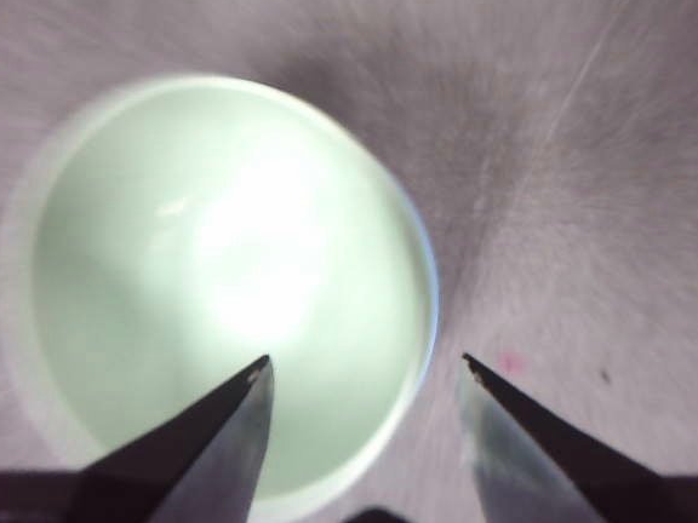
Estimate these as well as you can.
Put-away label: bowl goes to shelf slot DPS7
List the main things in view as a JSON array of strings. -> ["pale green bowl", "two gripper fingers", "grey-brown surface"]
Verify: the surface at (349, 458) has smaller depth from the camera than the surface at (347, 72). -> Yes
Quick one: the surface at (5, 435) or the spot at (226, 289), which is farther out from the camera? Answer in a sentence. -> Out of the spot at (226, 289) and the surface at (5, 435), the one further from the camera is the surface at (5, 435).
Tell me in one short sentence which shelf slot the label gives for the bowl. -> The label gives shelf slot DPS7 for the bowl.
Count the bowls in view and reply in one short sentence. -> There is one bowl in view.
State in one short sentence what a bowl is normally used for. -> A bowl is normally used for holding food or liquids.
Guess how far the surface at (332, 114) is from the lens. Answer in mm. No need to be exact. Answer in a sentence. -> The depth at the surface at (332, 114) is 245 millimetres.
